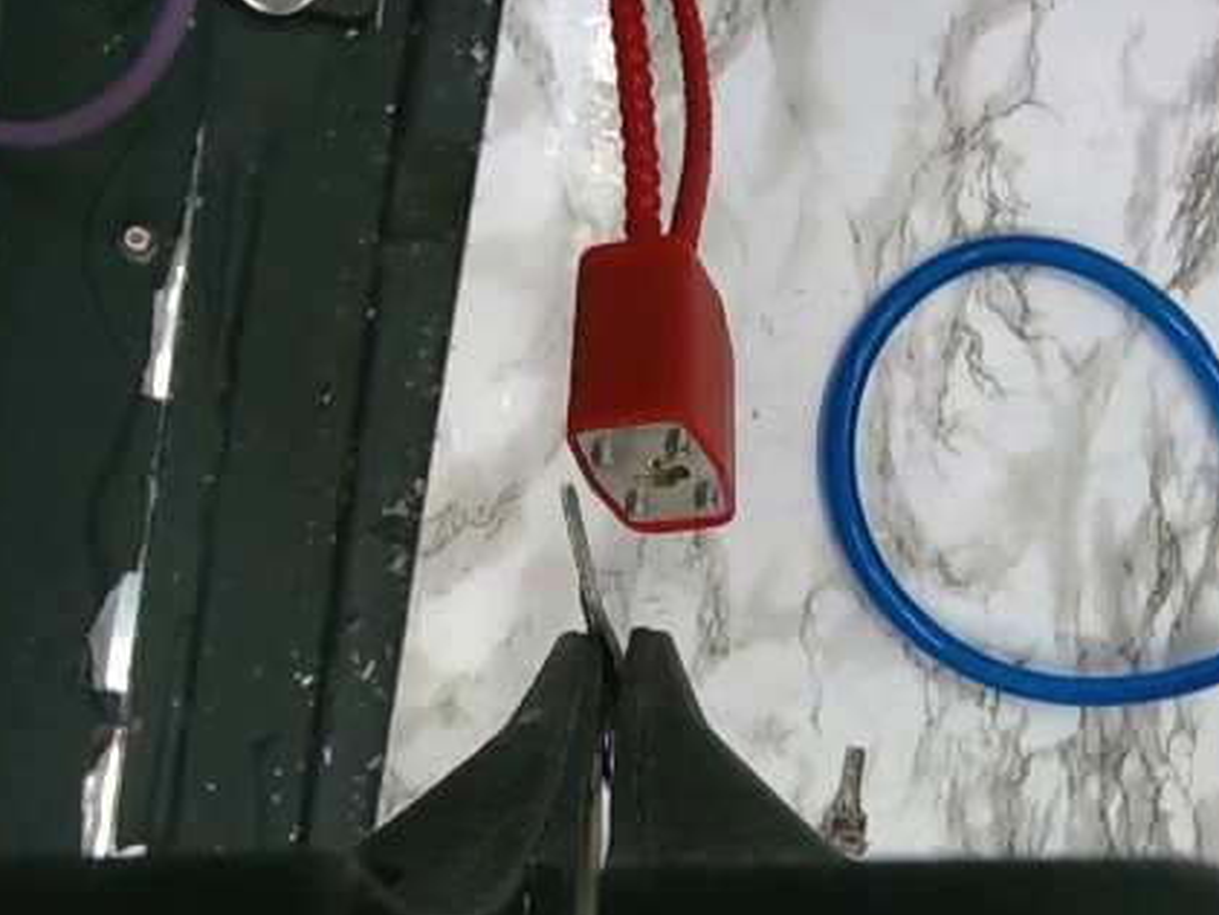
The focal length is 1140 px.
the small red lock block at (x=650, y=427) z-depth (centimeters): 14.5
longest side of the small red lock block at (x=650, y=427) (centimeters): 4.2
